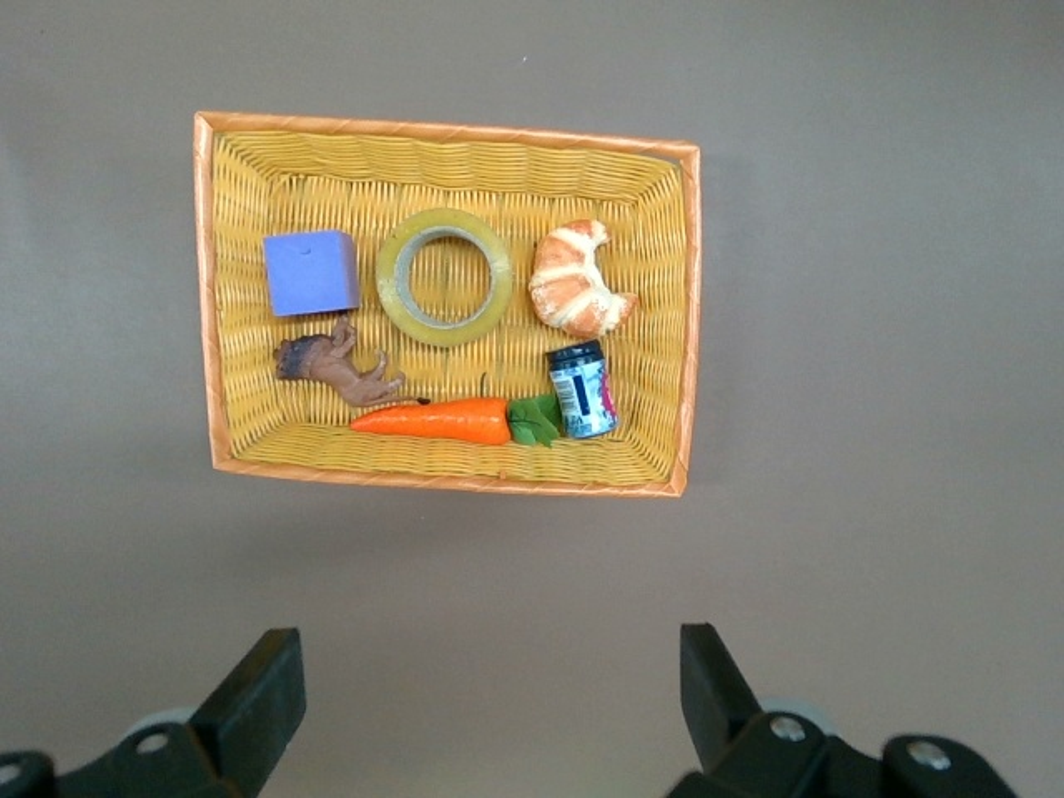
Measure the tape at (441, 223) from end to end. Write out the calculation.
Actual size ≈ 11.0 cm
Edge pixels: (427, 210), (460, 342)
Size in the image = √((460 − 427)² + (342 − 210)²) = 136 px
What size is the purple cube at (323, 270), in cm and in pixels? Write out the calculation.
Actual size ≈ 6.8 cm
Edge pixels: (268, 276), (356, 268)
Size in the image = √((356 − 268)² + (276 − 268)²) = 88 px
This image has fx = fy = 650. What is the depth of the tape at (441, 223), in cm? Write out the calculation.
Depth = focal length × actual size / size in the image = 650 × 11.0 / 136 = 52.6 cm
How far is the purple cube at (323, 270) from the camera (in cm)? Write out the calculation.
Depth = focal length × actual size / size in the image = 650 × 6.8 / 88 = 50.2 cm
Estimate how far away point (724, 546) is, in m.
0.603
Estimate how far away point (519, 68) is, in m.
0.550
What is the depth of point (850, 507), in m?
0.601
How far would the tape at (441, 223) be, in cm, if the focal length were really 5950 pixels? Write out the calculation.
Depth = focal length × actual size / size in the image = 5950 × 11.0 / 136 = 481.2 cm
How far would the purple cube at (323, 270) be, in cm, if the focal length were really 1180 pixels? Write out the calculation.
Depth = focal length × actual size / size in the image = 1180 × 6.8 / 88 = 91.2 cm
